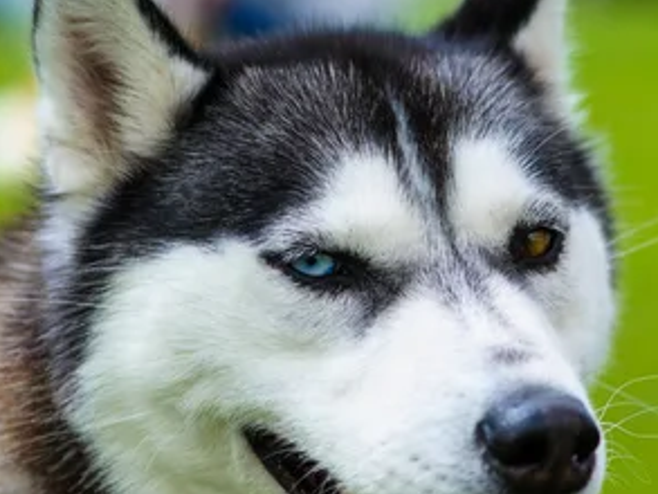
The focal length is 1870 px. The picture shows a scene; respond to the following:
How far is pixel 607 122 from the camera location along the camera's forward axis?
14.2m

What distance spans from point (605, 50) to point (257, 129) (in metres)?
17.3

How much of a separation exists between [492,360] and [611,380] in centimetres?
393

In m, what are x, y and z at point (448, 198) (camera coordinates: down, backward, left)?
(-0.08, -3.00, -0.19)

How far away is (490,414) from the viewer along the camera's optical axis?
8.69 feet

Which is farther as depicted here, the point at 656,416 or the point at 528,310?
the point at 656,416

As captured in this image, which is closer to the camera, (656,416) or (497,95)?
(497,95)

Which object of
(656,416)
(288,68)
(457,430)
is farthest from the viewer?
(656,416)

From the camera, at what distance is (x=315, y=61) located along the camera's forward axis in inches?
127

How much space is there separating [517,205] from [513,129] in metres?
0.22

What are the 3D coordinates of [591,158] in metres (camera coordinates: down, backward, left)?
(-0.17, -3.57, -0.51)

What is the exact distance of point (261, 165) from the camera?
3051mm

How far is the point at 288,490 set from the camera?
293 cm

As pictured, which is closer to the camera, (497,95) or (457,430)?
(457,430)

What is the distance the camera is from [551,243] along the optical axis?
3108mm

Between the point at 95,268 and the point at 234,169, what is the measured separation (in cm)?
28

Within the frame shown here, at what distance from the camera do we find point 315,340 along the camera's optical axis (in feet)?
9.46

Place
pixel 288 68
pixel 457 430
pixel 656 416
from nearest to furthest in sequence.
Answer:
pixel 457 430
pixel 288 68
pixel 656 416

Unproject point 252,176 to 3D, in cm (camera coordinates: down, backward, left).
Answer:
(-11, -304, 12)

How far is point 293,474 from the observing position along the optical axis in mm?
2942

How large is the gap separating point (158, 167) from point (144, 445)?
1.55 feet

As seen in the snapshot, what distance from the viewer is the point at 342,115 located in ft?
10.1

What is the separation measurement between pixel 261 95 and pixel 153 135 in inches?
7.7
